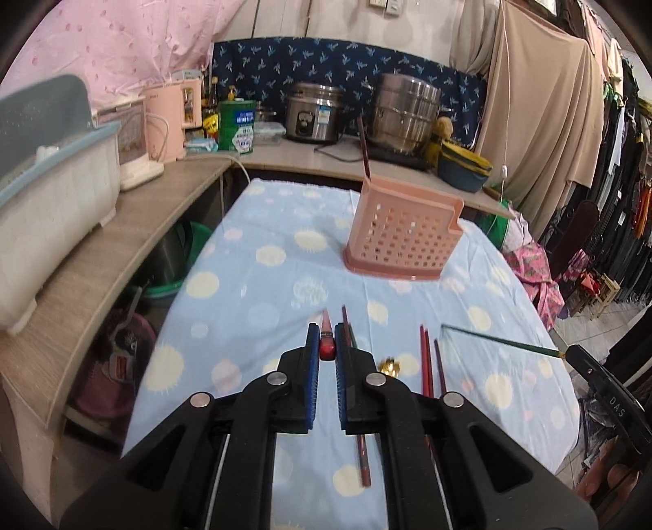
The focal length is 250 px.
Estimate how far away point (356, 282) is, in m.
0.390
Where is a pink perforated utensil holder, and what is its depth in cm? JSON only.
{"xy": [406, 232], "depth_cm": 36.1}
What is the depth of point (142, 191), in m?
0.439
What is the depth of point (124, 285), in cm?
26.0
